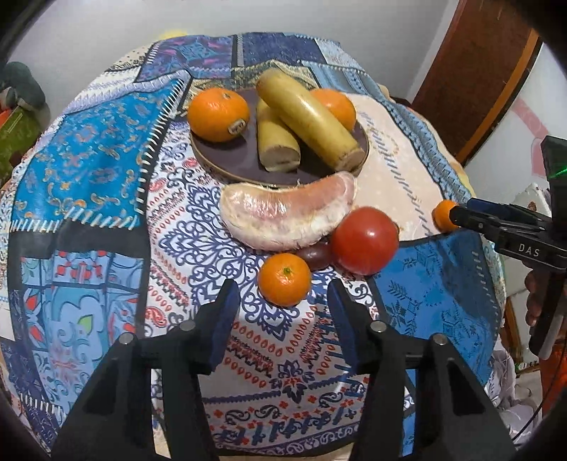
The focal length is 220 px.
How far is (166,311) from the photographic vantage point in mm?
121

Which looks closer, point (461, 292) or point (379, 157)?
point (461, 292)

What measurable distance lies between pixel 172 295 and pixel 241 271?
0.05 metres

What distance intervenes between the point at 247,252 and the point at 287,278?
0.04 meters

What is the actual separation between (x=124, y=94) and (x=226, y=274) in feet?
1.15

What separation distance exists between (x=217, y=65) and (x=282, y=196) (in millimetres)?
372

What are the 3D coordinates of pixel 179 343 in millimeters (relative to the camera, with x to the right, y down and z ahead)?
(-38, 42, 65)

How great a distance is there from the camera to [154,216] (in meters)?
0.15

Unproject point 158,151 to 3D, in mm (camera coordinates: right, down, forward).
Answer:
(-124, -76, 179)

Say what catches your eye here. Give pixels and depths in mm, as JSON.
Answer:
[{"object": "small mandarin", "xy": [283, 279], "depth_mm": 126}]

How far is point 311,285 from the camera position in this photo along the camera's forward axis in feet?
0.49

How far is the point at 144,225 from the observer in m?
0.15

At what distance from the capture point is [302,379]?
0.355 feet

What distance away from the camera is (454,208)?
6.22 inches

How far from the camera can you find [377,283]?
0.15 m

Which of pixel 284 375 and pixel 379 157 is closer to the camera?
pixel 284 375

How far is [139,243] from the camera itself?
14.4 centimetres

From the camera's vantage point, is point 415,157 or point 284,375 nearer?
point 284,375
